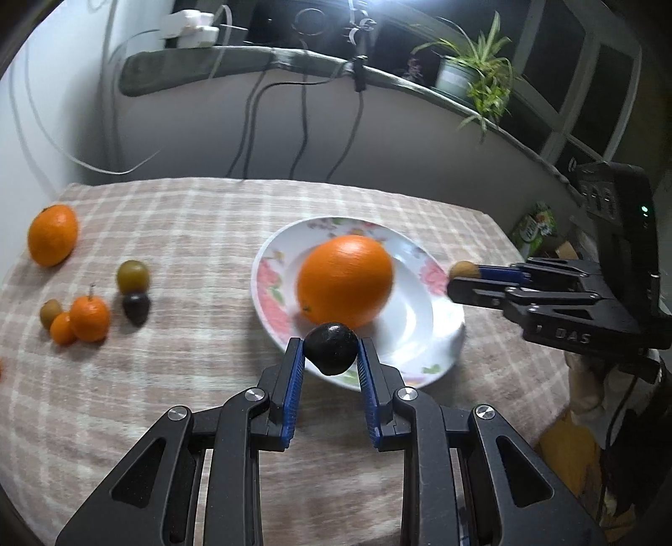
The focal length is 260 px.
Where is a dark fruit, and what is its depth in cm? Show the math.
Pixel: (330, 345)
Opposite edges: (313, 329), (350, 365)
Size in the image = √((350 - 313)² + (365 - 329)²) = 52 px
Real size ≈ 2.4 cm
Distance from the camera = focal length · real size / size in the image = 260 · 2.4 / 52 = 12.0 cm
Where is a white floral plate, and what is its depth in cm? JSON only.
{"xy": [416, 332], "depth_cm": 20.8}
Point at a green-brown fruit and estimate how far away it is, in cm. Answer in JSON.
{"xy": [131, 274], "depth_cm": 16.1}
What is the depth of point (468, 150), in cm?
49.9
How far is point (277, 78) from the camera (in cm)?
33.2
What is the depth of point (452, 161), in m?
0.518
